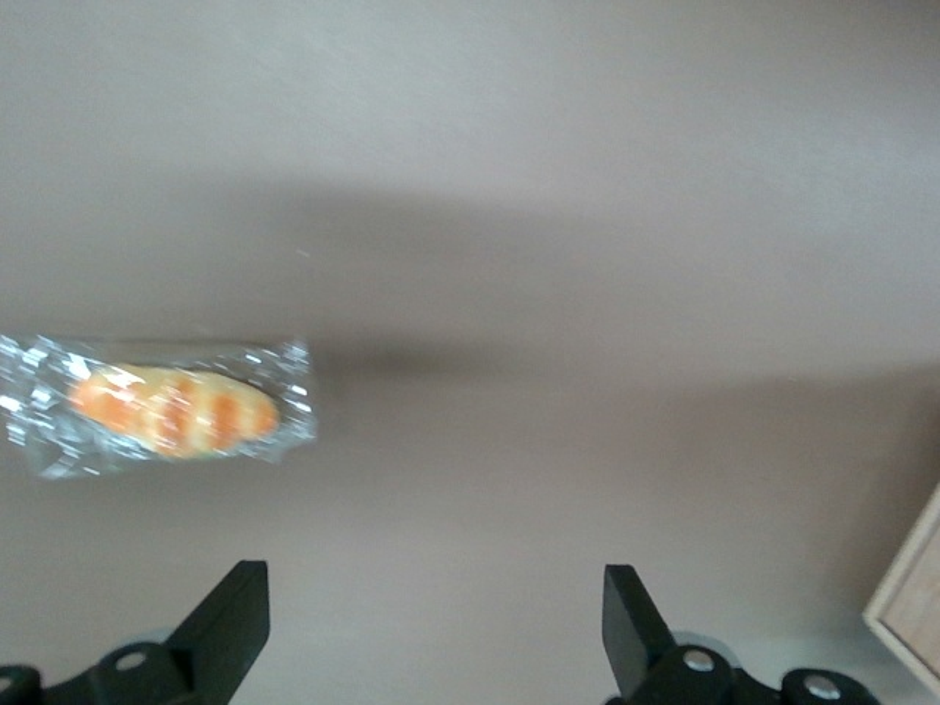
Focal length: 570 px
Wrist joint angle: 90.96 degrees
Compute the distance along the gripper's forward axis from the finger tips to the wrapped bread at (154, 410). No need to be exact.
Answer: 24 cm
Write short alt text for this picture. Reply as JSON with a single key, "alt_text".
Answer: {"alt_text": "Open black gripper fingers in front of a plain surface with a clear-wrapped, bread-like item and the corner of a wooden object"}
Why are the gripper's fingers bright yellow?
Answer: The gripper's fingers are black, not yellow.
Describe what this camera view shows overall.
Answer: A plain greyish-beige surface fills most of the view, with soft shadows across it. A clear plastic package holding an orange and cream item that looks like bread lies on the left, and the corner of a light wooden object shows at the right edge. Two black gripper fingers reach in from the bottom.
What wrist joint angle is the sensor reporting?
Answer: 90.96 degrees
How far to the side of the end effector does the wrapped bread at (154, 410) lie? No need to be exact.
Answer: 21 cm left
